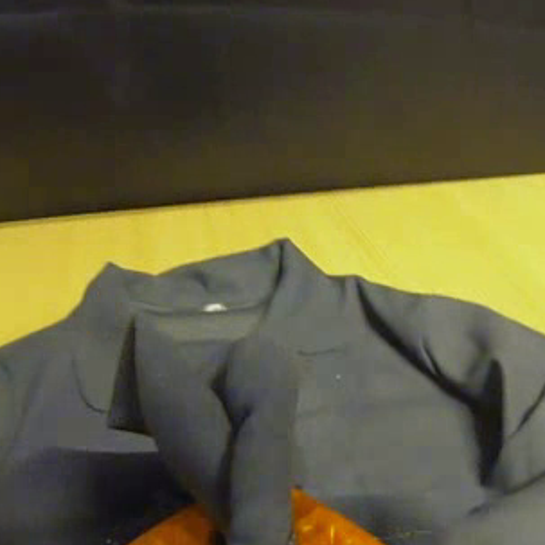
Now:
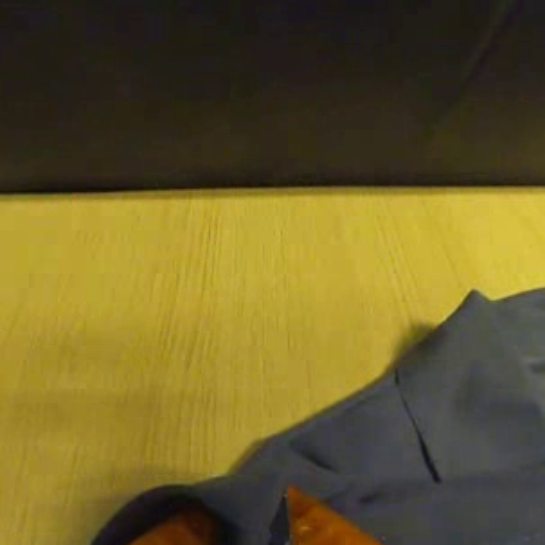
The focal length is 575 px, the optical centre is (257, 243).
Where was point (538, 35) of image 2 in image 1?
[159, 93]
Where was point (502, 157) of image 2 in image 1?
[176, 181]
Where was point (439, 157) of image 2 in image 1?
[128, 186]
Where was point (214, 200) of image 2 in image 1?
out of view
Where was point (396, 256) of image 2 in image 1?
[93, 255]
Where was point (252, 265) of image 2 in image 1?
[0, 268]
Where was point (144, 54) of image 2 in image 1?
out of view
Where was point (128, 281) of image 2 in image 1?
out of view
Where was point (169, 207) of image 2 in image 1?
out of view
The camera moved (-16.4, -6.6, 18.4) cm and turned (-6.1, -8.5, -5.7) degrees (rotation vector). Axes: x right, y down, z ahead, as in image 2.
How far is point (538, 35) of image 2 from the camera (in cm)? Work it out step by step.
In image 1: (159, 93)
Lens distortion: too large to triangulate
Depth by eye ≈ 29.4 cm
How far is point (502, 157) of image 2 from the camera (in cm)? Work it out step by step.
In image 1: (176, 181)
Lens distortion: too large to triangulate
Depth by eye ≈ 38.9 cm
